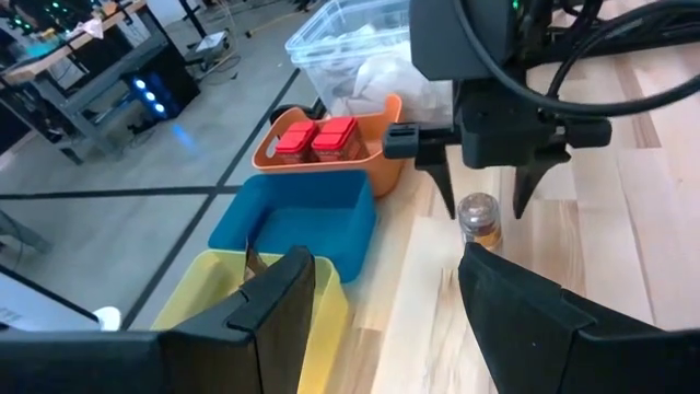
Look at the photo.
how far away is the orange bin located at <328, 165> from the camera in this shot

18.0 inches

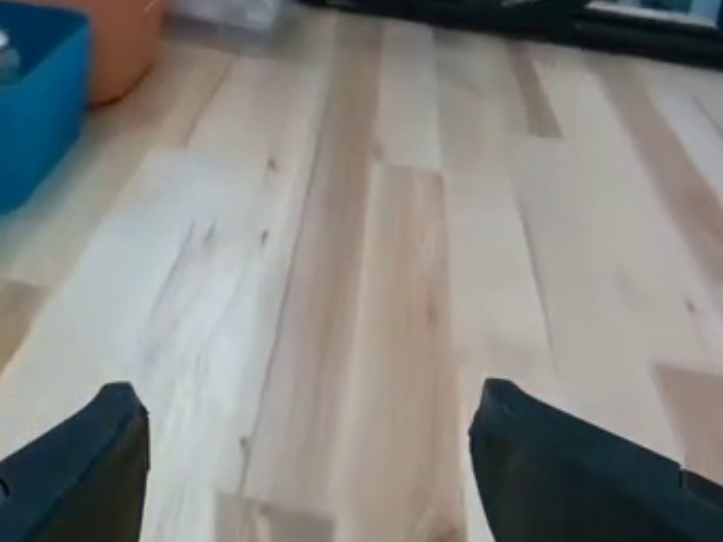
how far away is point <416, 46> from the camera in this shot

26.1 inches

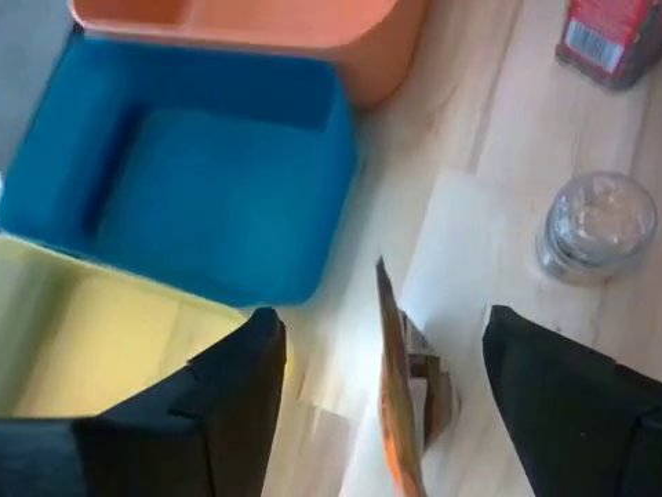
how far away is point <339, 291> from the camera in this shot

10.4 inches

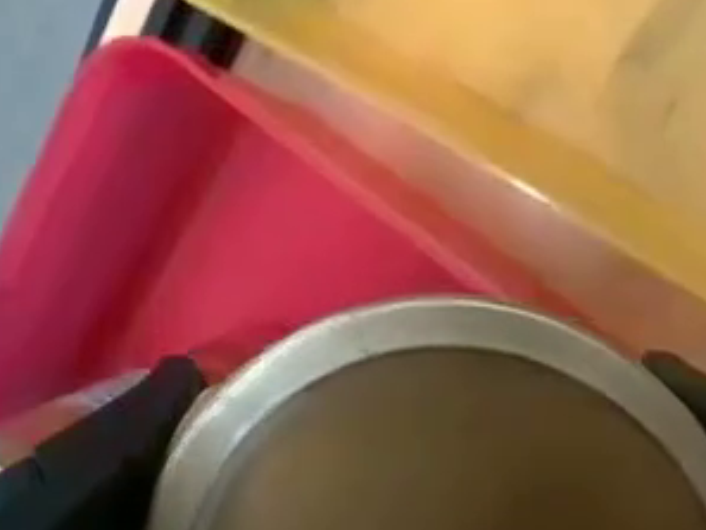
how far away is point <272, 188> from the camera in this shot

9.0 inches

